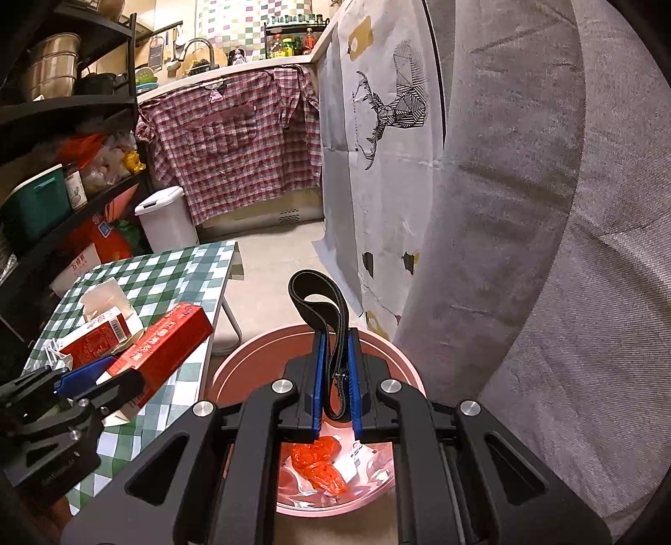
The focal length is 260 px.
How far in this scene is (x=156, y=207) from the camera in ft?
2.57

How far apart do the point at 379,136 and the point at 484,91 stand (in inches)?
9.71

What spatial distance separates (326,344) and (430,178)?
0.843 ft

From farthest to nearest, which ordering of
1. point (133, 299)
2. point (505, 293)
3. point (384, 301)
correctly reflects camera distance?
point (384, 301)
point (133, 299)
point (505, 293)

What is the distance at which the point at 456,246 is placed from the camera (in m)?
0.20

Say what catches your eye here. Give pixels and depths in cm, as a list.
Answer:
- looped black toothed belt (320,303): 11.9 cm

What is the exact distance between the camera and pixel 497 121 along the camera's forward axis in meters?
0.13

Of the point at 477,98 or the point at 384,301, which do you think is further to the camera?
the point at 384,301

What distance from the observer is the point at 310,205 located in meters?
1.25

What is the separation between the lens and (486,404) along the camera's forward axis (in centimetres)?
21.7

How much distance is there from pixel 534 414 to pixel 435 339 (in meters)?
0.13

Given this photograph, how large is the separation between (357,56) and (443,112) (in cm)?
24.1

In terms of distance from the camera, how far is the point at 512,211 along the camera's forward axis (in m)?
0.15

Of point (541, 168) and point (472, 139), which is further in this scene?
point (472, 139)

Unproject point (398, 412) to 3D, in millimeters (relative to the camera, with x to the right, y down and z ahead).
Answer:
(19, 41, 67)

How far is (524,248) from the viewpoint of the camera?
0.15 meters

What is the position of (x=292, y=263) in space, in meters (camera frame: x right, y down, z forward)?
(-0.171, -0.043, 1.015)

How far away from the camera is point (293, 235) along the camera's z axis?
1.21 metres
